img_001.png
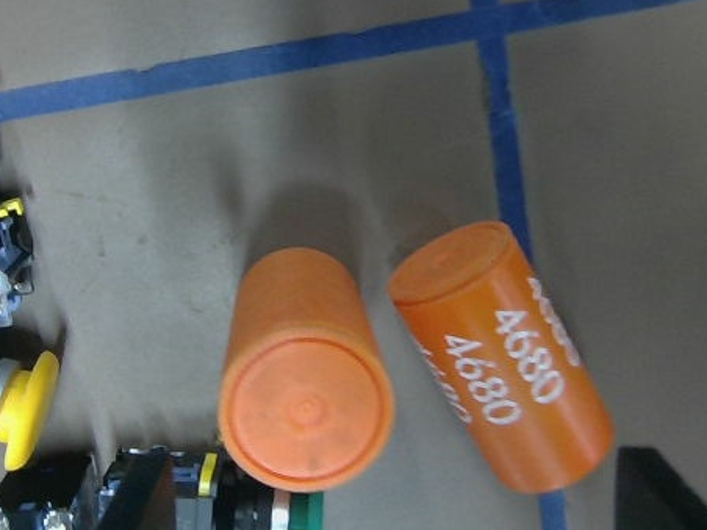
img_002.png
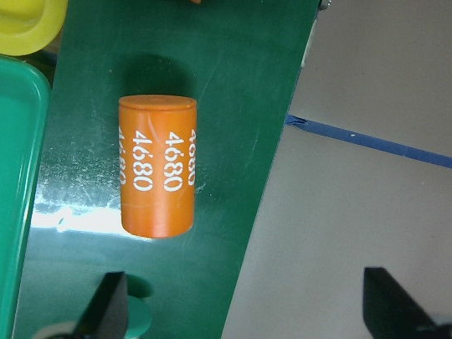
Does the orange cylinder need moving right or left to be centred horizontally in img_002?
right

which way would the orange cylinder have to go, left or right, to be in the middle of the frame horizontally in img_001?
left

